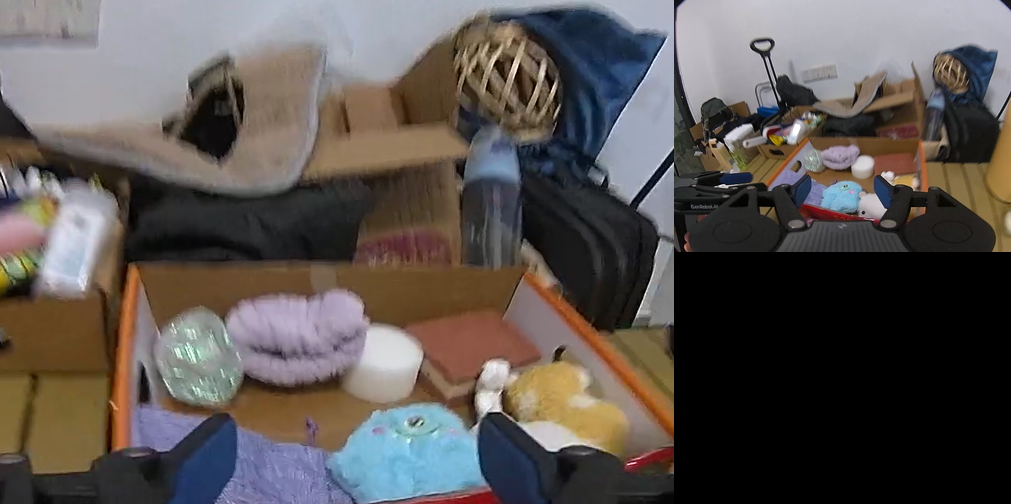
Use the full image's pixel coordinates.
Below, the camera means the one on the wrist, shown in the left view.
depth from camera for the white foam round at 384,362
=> I'd say 40.9 cm.
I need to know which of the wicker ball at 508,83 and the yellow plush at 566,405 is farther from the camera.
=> It's the wicker ball.
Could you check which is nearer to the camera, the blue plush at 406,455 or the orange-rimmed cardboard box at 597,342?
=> Closer: the blue plush
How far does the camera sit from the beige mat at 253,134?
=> 58.9 cm.
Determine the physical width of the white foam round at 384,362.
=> My estimate is 4.5 cm.
